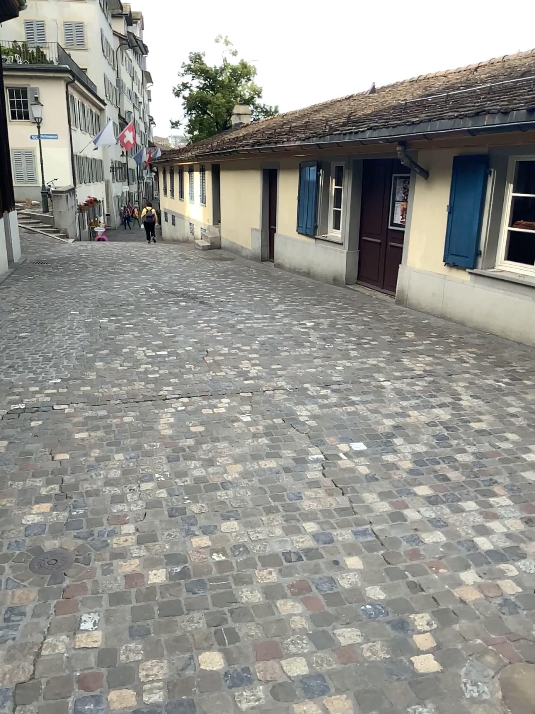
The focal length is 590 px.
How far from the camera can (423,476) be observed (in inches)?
137

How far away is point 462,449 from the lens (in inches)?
151

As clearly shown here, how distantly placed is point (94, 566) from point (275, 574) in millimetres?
796

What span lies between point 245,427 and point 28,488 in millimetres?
1443

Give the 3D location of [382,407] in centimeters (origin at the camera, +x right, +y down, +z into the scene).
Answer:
(88, 44, 450)

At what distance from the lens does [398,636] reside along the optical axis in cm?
227

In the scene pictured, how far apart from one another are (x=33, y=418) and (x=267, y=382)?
183 cm

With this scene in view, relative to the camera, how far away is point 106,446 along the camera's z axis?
12.3ft

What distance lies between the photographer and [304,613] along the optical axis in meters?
2.36

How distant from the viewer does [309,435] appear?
13.1ft

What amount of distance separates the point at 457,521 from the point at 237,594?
1259 millimetres

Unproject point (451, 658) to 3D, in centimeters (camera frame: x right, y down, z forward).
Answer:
(68, 114, 218)

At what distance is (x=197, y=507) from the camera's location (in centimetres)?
309

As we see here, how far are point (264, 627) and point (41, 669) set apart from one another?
806mm

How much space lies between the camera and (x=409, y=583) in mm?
2574

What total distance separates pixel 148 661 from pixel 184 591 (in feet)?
1.29

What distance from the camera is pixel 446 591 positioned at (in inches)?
99.6

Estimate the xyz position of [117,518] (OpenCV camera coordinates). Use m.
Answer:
(-0.75, 0.85, 2.96)
